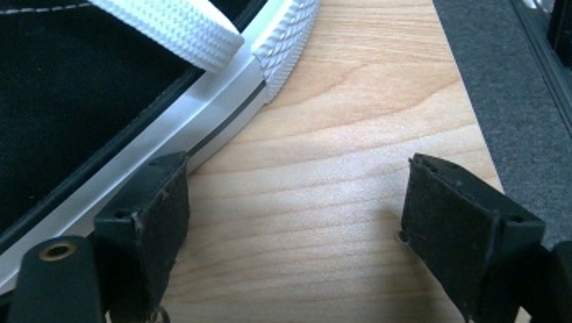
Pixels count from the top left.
> What's the depth to pixel (53, 153)? Answer in inches.
Close to 2.9 inches.
> Tell me the distance from the viewpoint to pixel (479, 292). Answer in inches.
2.7 inches from the camera.
> closer to camera: pixel (489, 236) or pixel (310, 72)?
Pixel (489, 236), it seems.
> What's the 3D distance pixel (36, 150) to pixel (154, 258)? Answer in inches.
That's roughly 1.4 inches.
